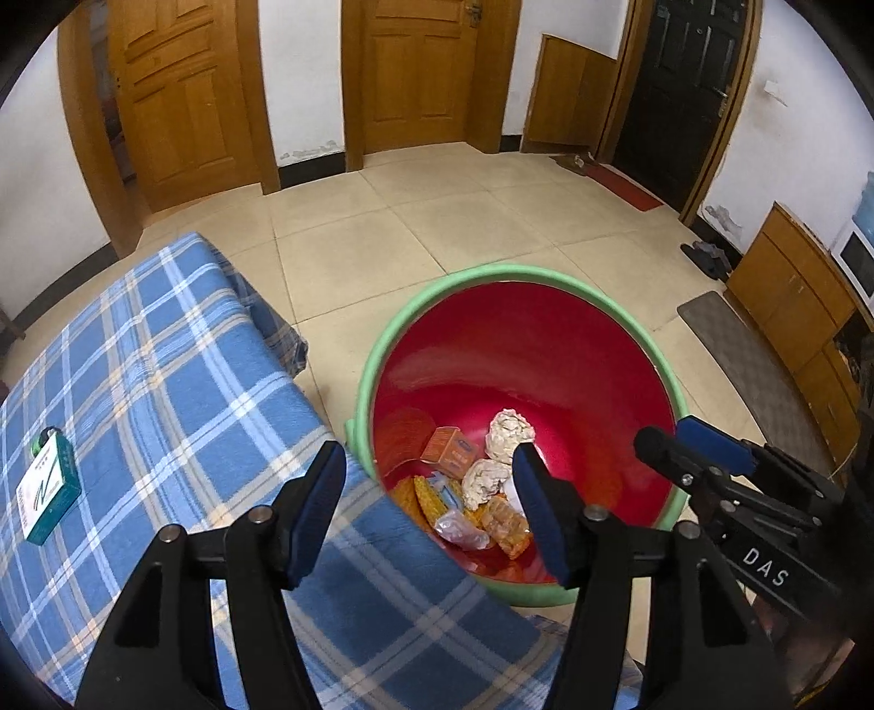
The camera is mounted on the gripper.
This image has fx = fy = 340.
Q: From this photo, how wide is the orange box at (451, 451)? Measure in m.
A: 0.062
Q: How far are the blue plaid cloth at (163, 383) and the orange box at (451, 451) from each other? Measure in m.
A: 0.308
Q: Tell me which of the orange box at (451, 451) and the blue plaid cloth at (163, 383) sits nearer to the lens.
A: blue plaid cloth
